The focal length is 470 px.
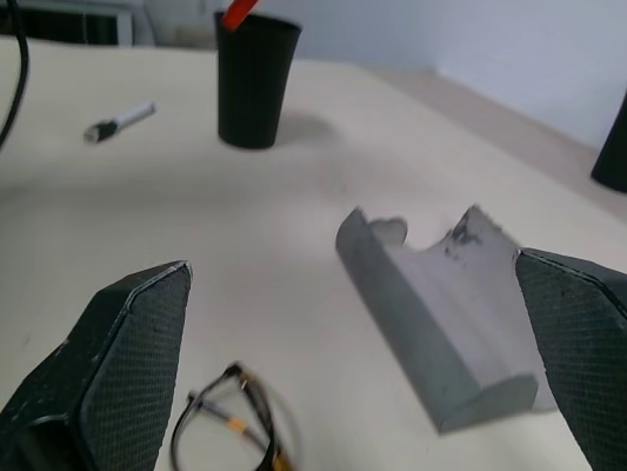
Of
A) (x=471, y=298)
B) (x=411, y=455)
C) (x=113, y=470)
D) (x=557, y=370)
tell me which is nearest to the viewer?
(x=113, y=470)

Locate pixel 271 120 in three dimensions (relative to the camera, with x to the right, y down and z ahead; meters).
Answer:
(-0.041, -0.112, 0.458)

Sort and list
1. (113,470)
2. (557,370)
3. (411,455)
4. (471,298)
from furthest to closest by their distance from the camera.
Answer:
1. (471,298)
2. (411,455)
3. (557,370)
4. (113,470)

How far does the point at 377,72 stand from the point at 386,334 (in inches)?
27.67

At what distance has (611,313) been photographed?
0.227ft

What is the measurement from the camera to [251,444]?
20.1 cm

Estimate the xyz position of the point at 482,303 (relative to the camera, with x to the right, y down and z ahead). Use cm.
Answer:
(11.7, 4.7, 32.1)

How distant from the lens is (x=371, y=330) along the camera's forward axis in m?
0.28

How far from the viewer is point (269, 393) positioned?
0.742 feet

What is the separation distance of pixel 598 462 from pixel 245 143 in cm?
42.0

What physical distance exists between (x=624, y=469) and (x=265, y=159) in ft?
1.36

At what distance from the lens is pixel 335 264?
1.084ft

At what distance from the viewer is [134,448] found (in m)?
0.07

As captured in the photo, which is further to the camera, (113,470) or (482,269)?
(482,269)

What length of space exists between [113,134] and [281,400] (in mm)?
328

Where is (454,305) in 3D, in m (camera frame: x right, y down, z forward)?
(0.094, 0.047, 0.309)

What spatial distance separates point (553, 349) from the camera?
3.40 inches

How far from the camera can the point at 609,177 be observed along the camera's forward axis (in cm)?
55.9

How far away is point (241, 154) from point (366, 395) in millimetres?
289

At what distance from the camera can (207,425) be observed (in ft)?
0.68

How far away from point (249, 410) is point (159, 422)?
0.476ft

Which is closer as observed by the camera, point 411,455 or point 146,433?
point 146,433

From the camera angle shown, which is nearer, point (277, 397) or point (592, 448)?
point (592, 448)
